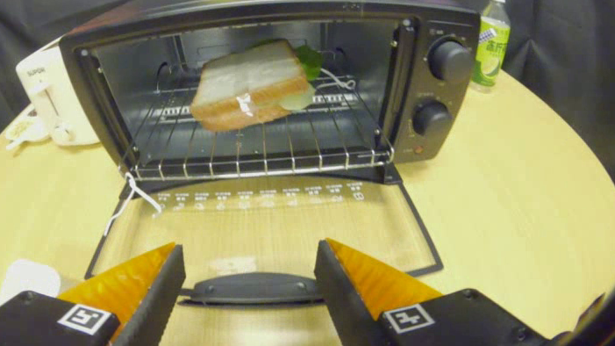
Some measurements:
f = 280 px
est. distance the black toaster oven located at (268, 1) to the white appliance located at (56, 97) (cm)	30
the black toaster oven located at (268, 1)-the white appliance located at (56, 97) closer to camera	black toaster oven
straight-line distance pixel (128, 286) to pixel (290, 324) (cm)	13
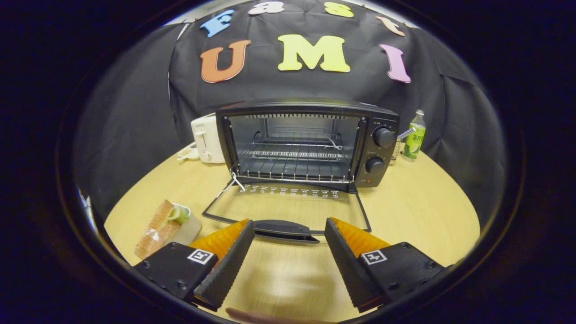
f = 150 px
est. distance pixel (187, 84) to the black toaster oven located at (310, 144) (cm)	79
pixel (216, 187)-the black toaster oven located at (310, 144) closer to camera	pixel (216, 187)
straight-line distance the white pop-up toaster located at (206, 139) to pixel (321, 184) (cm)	33
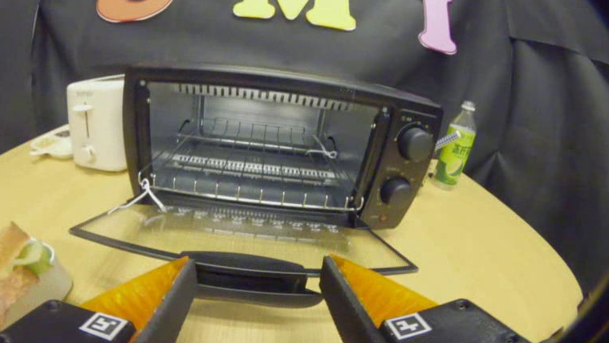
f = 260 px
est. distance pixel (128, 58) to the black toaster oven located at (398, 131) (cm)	68
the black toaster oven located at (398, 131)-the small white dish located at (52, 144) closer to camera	black toaster oven
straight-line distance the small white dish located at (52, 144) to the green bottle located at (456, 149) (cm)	82
